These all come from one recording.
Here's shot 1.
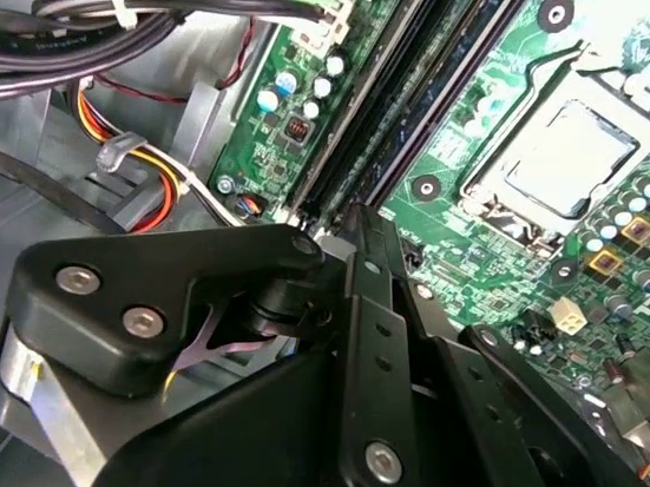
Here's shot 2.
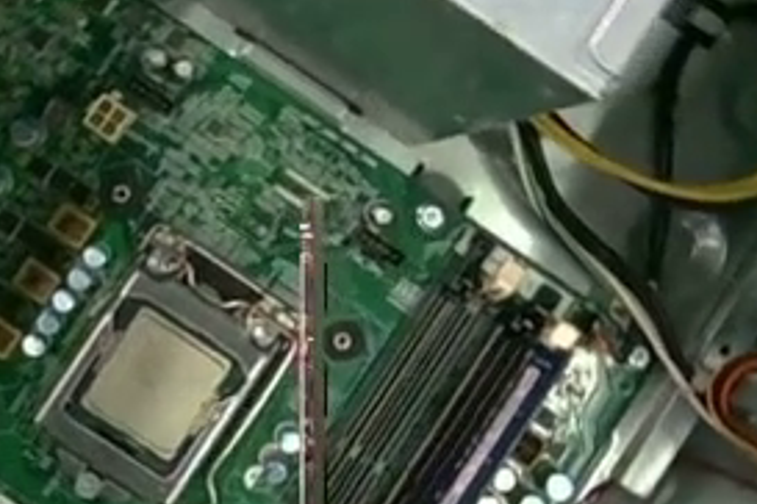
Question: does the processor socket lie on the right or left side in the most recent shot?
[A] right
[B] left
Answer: [B]

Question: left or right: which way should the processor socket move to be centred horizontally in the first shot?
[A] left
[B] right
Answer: [A]

